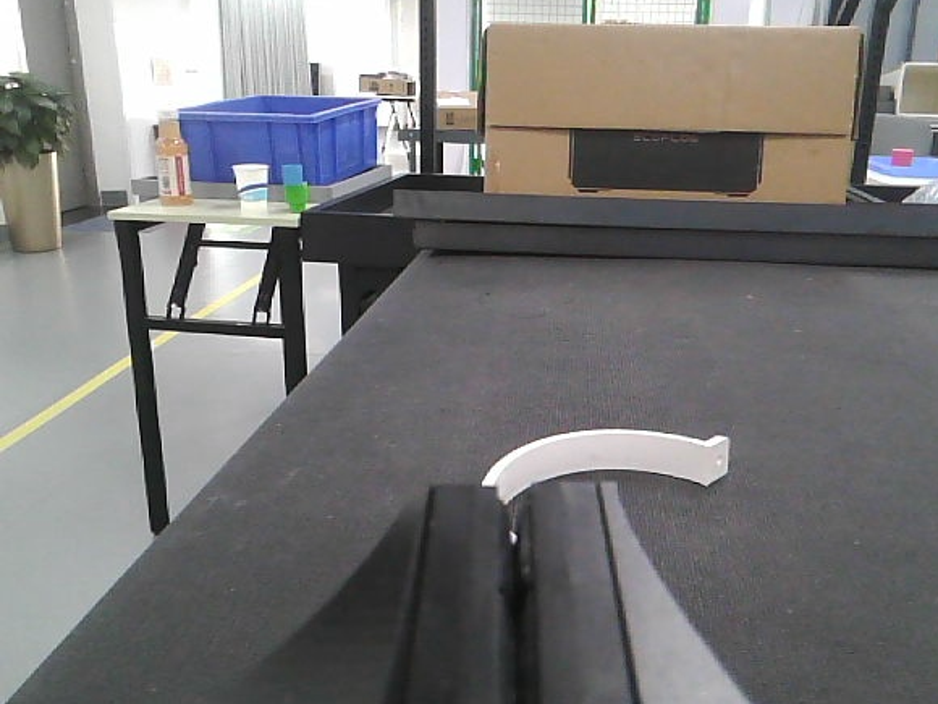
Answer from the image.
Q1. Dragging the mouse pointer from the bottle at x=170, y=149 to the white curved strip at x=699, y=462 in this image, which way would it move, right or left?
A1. right

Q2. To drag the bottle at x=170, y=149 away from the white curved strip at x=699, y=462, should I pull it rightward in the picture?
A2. no

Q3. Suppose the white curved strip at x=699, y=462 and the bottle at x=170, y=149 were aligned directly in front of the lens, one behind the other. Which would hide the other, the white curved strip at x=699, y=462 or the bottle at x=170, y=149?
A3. the white curved strip

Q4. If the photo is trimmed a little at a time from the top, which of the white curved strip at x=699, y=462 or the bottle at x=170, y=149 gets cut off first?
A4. the bottle

